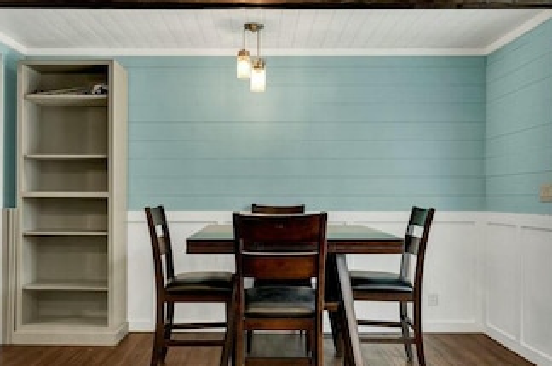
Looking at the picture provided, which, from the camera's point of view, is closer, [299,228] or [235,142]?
[299,228]

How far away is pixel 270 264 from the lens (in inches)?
94.5

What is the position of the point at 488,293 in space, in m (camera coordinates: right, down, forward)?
(1.72, 0.91, 4.22)

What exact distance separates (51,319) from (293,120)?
2.58 metres

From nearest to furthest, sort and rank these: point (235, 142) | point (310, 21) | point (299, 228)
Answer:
point (299, 228) → point (310, 21) → point (235, 142)

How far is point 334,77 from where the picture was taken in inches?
172

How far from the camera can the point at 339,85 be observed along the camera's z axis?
436 cm

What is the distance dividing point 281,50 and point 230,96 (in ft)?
1.88

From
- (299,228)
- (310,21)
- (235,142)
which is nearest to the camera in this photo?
(299,228)

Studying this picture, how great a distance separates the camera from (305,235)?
7.76 ft

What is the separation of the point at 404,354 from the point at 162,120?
104 inches

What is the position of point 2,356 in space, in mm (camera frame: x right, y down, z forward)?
(-1950, 1236, 3546)

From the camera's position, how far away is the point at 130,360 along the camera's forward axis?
11.4 feet

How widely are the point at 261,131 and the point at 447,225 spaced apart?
5.73ft

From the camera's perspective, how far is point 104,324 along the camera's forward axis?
4.06m

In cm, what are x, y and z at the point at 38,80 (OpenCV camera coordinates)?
(-195, -83, 414)

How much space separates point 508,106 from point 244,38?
2.10 metres

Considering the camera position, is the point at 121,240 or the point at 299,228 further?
the point at 121,240

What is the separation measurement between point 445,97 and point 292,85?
129 cm

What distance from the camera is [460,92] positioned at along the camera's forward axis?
14.4 feet

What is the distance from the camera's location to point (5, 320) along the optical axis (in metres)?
3.84

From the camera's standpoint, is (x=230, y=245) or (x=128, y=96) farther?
(x=128, y=96)

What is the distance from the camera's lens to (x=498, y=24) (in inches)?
150
